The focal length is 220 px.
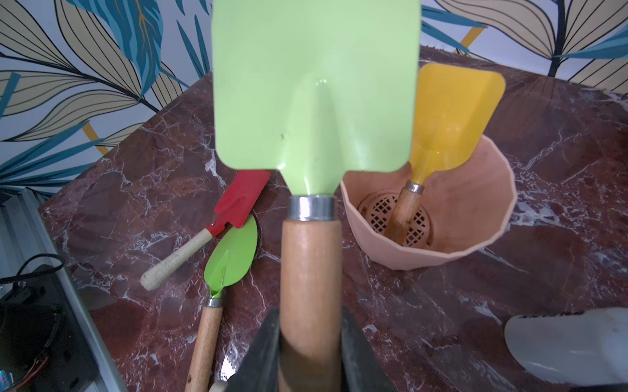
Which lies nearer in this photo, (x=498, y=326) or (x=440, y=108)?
(x=440, y=108)

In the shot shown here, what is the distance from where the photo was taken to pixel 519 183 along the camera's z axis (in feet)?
0.98

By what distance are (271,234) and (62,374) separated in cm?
28.1

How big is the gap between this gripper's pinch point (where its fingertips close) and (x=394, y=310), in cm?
19.8

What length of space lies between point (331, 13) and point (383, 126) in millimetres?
40

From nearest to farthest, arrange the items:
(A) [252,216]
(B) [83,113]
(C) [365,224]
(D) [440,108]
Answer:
1. (C) [365,224]
2. (D) [440,108]
3. (A) [252,216]
4. (B) [83,113]

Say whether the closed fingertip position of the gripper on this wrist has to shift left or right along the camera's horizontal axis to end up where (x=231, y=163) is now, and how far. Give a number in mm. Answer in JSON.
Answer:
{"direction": "left", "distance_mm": 29}

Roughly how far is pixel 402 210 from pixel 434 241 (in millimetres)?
76

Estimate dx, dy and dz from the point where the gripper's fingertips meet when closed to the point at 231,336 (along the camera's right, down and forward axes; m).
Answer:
(-0.092, 0.110, 0.167)

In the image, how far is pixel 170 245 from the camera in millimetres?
332

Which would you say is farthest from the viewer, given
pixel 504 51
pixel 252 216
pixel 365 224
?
pixel 504 51

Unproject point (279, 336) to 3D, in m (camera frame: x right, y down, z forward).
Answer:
(-0.010, 0.048, 0.079)

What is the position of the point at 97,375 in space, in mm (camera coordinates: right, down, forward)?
(-252, 204, 263)

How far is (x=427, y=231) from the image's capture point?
268 mm

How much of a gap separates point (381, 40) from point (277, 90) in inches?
1.55

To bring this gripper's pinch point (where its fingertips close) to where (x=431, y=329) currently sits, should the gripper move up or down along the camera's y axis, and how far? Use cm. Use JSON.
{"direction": "down", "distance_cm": 8.7}

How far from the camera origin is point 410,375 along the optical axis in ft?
0.73

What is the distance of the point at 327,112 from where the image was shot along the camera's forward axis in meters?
0.08

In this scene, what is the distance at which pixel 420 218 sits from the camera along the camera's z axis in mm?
278

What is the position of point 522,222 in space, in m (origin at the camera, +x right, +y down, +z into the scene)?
(0.267, 0.035, 0.274)

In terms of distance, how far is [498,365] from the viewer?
21.6cm

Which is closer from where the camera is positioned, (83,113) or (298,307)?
(298,307)

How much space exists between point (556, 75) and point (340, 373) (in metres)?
0.60

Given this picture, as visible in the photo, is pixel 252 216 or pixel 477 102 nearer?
pixel 477 102

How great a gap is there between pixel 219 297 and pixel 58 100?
488 millimetres

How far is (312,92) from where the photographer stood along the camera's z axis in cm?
7.8

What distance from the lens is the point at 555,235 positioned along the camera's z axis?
261mm
